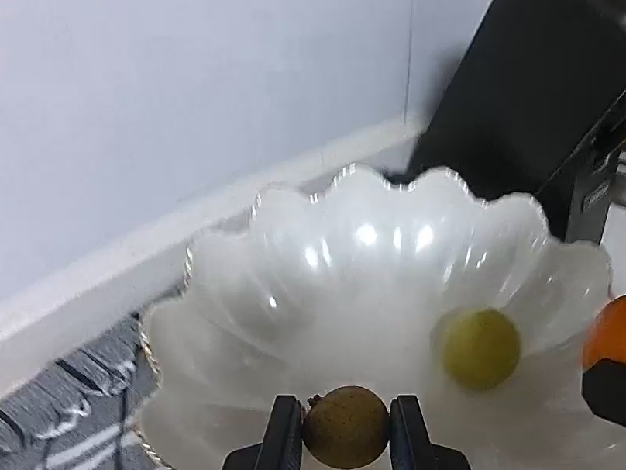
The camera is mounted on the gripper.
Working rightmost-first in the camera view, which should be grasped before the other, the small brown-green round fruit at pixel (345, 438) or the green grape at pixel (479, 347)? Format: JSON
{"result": "the green grape"}
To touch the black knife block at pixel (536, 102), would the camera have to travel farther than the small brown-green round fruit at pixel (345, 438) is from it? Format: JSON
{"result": "yes"}
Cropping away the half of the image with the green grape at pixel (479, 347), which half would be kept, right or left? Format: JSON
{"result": "left"}
